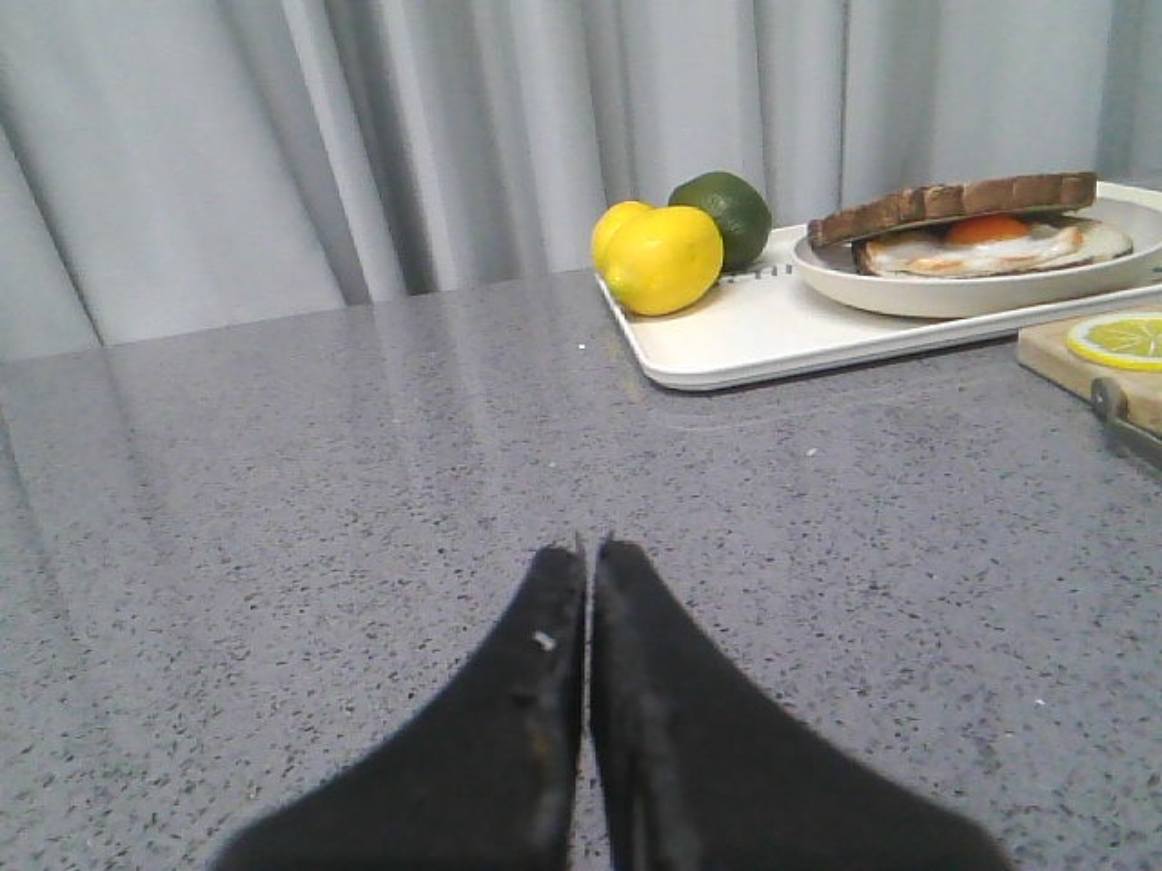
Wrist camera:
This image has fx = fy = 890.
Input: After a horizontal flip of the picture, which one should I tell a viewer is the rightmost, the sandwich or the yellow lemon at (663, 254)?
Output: The yellow lemon
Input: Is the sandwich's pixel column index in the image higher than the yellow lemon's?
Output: Yes
